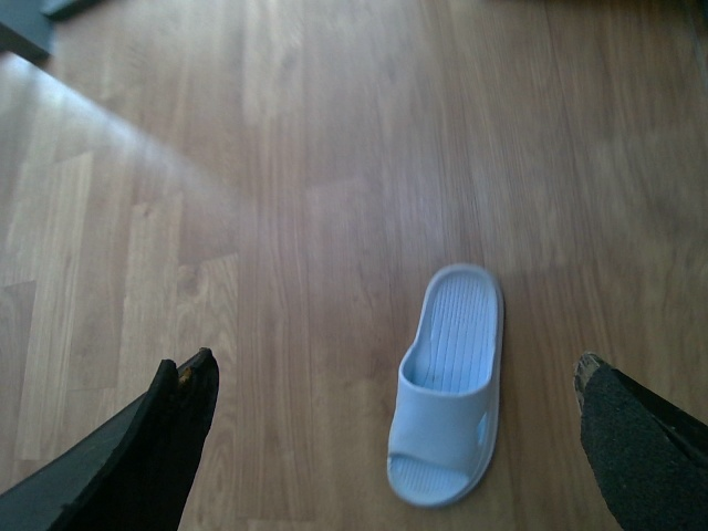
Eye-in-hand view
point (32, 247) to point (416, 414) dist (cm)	82.9
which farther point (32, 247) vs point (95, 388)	point (32, 247)
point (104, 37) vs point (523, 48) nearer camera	point (523, 48)
